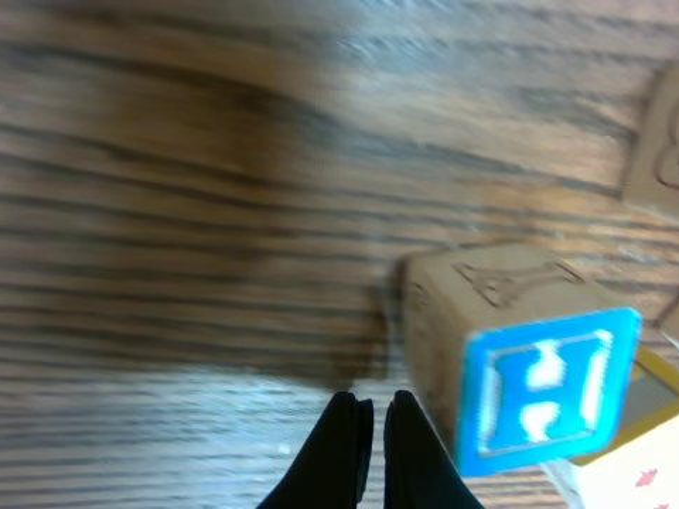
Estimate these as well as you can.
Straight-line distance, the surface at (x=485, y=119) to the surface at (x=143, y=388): 8.7cm.
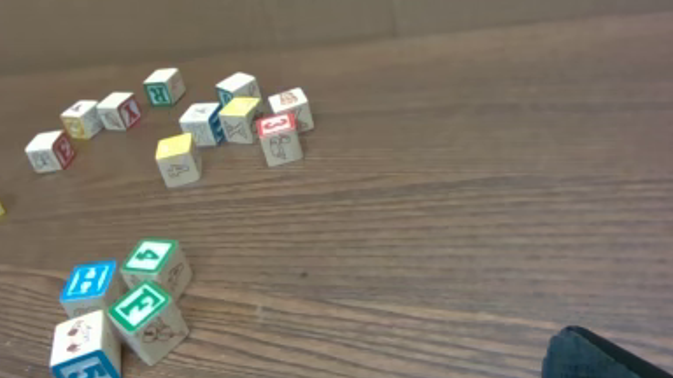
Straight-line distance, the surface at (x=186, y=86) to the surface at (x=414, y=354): 44.8cm.
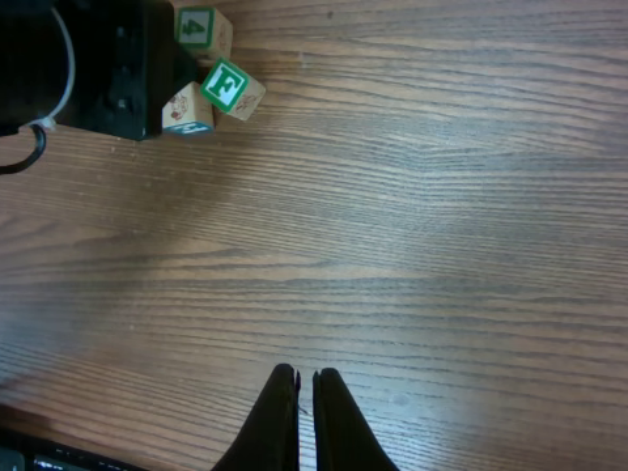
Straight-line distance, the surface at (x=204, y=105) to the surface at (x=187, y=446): 28.1cm.
